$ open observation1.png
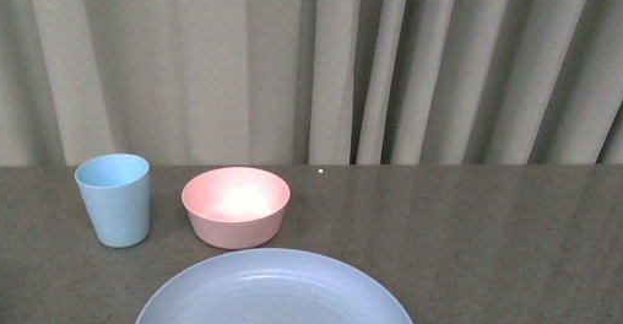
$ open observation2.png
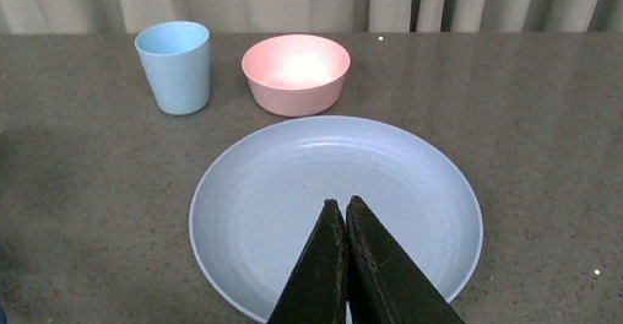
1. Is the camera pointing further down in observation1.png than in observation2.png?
No.
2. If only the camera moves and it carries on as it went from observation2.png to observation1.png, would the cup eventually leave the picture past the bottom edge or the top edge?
The bottom edge.
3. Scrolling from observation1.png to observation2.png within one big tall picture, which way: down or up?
Down.
